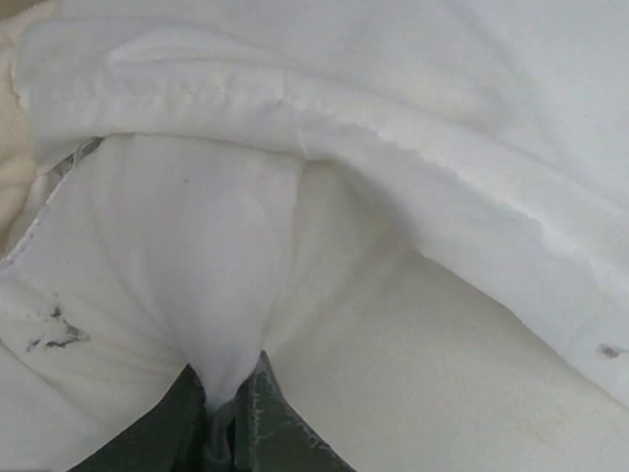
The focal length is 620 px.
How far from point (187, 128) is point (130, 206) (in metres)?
0.021

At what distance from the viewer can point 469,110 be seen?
14.5cm

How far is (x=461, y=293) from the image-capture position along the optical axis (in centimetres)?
15.8

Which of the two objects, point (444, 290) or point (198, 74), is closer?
point (198, 74)

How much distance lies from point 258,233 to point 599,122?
9.2cm

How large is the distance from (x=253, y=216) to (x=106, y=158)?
36 millimetres

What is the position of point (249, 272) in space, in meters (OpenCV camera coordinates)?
(-0.014, 0.008, 0.130)

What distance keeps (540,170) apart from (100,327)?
0.349 ft

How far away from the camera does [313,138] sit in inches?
5.21

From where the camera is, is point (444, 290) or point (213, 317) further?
point (444, 290)

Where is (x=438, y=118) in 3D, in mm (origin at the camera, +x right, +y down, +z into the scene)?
(27, -26, 139)

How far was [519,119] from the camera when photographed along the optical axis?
0.492 feet

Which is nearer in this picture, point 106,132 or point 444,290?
point 106,132

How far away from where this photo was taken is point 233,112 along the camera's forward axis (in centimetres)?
13.2

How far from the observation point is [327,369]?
0.513 ft

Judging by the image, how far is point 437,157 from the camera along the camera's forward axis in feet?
0.448

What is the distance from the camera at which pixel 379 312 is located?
158 millimetres

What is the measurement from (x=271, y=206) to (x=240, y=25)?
0.140 ft

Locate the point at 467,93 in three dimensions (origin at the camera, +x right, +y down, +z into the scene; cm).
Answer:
(3.5, -3.2, 14.6)

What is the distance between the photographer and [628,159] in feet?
0.535

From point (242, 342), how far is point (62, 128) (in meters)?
0.062
